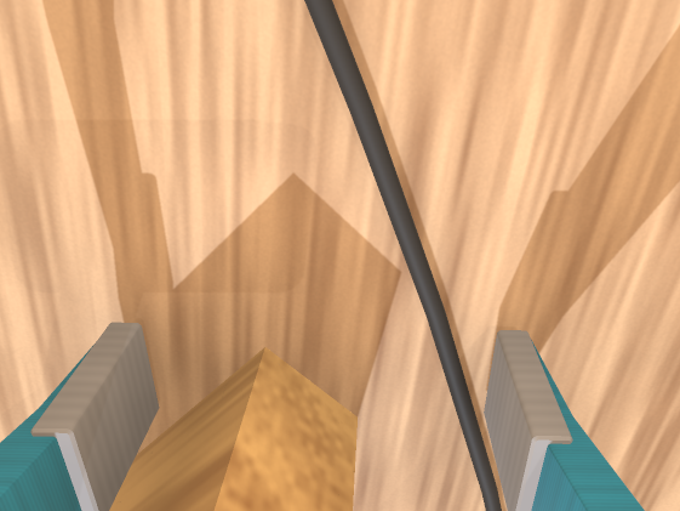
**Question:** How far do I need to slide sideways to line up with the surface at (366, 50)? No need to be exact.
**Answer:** 1 cm to the right

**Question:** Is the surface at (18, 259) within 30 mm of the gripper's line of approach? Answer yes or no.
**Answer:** no

